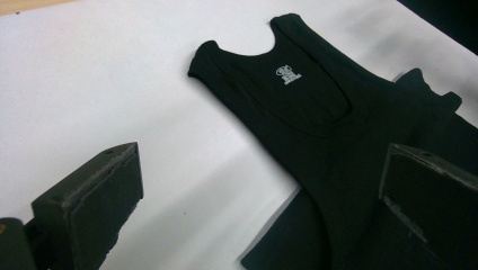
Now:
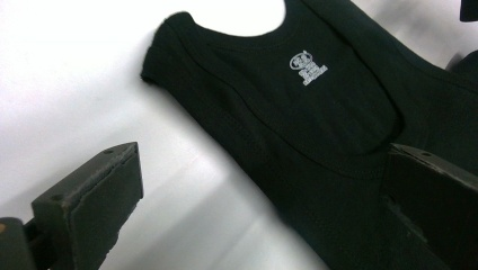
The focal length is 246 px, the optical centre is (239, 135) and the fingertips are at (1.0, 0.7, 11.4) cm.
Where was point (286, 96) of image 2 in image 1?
[273, 90]
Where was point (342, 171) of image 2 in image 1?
[307, 132]
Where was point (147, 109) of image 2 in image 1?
[191, 92]
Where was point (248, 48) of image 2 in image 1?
[250, 62]
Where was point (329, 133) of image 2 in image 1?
[301, 112]
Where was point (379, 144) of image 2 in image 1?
[334, 120]
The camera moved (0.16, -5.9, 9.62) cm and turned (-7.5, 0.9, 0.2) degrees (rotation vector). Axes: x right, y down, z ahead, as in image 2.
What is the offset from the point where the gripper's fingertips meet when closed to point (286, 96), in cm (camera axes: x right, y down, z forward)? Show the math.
In image 1: (273, 90)
Lens distortion: small
Corrected for the turn = (273, 90) rotated by (7.5, -0.9, -0.2) degrees = (270, 56)
Shift in y = 56 - 96 = -40 px
Pixels from centre = 56 - 135 = -79 px
Depth = (focal length · move down - pixels from centre · move ahead) / shift = (246 · (-5.9) - (-79) · 9.62) / (-40) = (-1451.4 - (-759.98)) / (-40) = -691.42 / (-40) = 17.3 cm
Right of the camera = (x - centre x) · depth / focal length = (286 - 239) · 17.3 / 246 = 3.3 cm
Down from the camera = (y - centre y) · depth / focal length = (96 - 135) · 17.3 / 246 = -2.7 cm
Offset = (right, down, depth) - fingertips = (3.3, -2.7, 17.3) - (1.0, 0.7, 11.4) = (2.3, -3.4, 5.9) cm
If I closed now, would that point be between the fingertips? no
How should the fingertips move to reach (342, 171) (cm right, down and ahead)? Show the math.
In image 1: (307, 132)
Lens distortion: small
Corrected for the turn = (307, 132) rotated by (7.5, -0.9, -0.2) degrees = (303, 99)
Shift in y = 99 - 171 = -72 px
Pixels from centre = 99 - 135 = -36 px
Depth = (focal length · move down - pixels from centre · move ahead) / shift = (246 · (-5.9) - (-36) · 9.62) / (-72) = (-1451.4 - (-346.32)) / (-72) = -1105.08 / (-72) = 15.3 cm
Right of the camera = (x - centre x) · depth / focal length = (342 - 239) · 15.3 / 246 = 6.4 cm
Down from the camera = (y - centre y) · depth / focal length = (171 - 135) · 15.3 / 246 = 2.2 cm
Offset = (right, down, depth) - fingertips = (6.4, 2.2, 15.3) - (1.0, 0.7, 11.4) = (5.4, 1.5, 3.9) cm
If I closed now, would that point be between the fingertips? no
